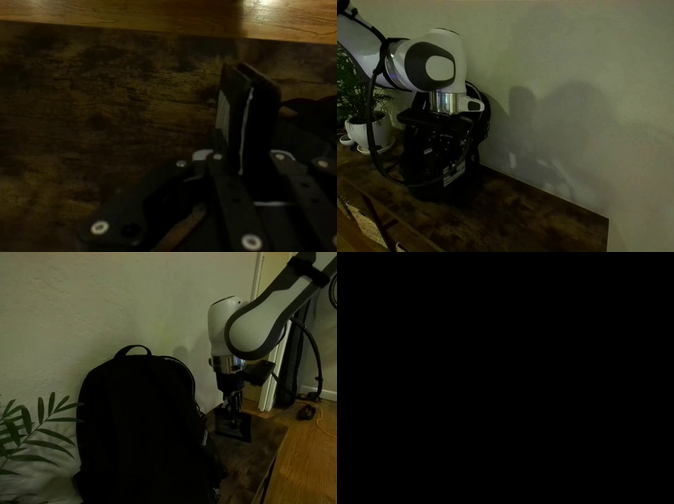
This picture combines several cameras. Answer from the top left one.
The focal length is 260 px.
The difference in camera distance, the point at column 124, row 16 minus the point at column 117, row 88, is 29.1 in.
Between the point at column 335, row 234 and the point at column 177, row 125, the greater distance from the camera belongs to the point at column 177, row 125.
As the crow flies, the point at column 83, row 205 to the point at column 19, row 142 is 5.2 in.
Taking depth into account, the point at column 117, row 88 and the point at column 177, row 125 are 3.8 in apart.
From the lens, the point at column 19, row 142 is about 15.5 in away.
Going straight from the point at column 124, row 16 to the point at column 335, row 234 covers 46.0 in.
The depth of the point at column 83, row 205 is 15.7 in.
